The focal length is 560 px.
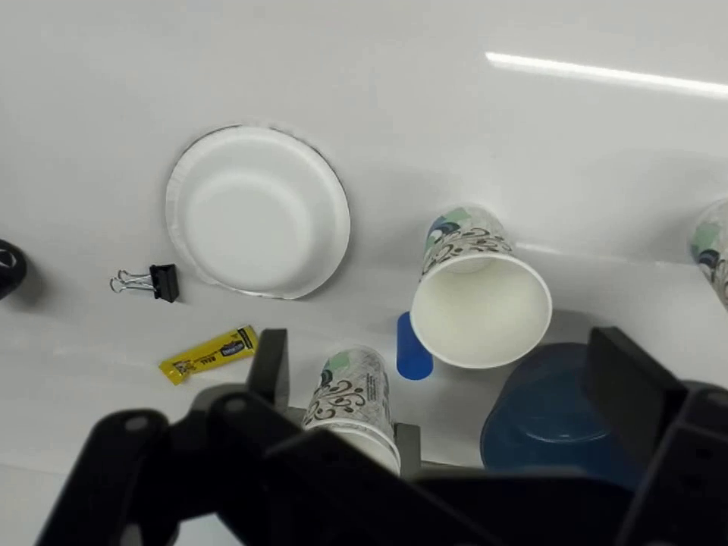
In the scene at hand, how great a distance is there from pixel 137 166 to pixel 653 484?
0.44 m

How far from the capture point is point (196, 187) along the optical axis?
41.1 cm

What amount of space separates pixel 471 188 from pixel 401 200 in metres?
0.06

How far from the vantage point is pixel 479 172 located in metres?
0.43

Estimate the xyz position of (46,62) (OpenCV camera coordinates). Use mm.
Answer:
(-238, -158, 406)

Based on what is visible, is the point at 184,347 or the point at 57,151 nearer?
the point at 57,151

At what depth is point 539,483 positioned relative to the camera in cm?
9.6

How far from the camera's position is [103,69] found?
0.41 m

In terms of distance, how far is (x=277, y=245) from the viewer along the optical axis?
0.42 metres

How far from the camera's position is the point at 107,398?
590 mm

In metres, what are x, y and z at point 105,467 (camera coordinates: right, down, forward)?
(-0.044, 0.033, 0.093)

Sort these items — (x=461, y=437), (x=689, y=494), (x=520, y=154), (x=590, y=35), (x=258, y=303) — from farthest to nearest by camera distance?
(x=461, y=437), (x=258, y=303), (x=520, y=154), (x=590, y=35), (x=689, y=494)

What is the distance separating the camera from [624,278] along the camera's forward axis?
46.9 cm

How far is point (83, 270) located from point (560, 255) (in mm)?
421

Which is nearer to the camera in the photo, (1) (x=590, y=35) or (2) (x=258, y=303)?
(1) (x=590, y=35)

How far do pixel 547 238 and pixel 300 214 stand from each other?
0.20m

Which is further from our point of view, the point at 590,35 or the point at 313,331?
the point at 313,331

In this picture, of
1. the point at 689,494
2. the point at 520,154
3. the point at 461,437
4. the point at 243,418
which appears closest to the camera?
the point at 689,494

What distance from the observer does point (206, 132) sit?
16.76 inches

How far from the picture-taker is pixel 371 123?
415 mm

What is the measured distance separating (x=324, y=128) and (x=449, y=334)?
7.05 inches

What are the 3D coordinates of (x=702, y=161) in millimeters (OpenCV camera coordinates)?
(242, -80, 414)

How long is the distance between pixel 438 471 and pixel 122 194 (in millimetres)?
413
